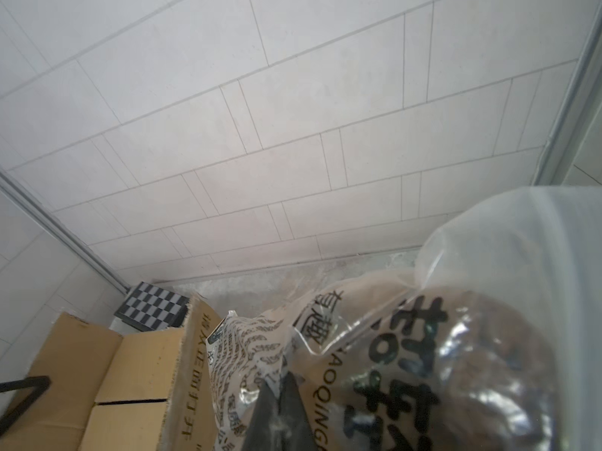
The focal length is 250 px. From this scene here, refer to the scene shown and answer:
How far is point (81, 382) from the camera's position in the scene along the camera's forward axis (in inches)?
13.60

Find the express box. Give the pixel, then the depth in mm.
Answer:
(136,363), 390 mm

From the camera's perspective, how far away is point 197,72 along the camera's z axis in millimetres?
455

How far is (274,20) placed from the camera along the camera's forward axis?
1.344 feet

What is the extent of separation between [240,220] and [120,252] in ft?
1.46

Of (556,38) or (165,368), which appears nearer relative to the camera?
(165,368)

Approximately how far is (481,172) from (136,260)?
964 mm

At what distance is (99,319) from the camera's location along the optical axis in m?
0.77

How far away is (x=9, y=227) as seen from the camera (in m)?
0.59

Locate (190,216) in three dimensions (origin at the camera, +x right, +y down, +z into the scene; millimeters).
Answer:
(-305, -21, 667)

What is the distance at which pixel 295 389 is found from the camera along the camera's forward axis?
73 mm

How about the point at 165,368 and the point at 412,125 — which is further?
the point at 412,125

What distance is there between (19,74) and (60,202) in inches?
12.35

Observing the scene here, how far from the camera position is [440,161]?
56.2cm

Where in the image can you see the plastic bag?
(413,351)

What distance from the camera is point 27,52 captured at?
43.0 centimetres

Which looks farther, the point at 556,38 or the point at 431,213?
the point at 431,213

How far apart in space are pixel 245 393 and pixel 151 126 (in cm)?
57.3

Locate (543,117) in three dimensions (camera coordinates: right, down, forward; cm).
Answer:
(41.5, -17.2, 50.8)
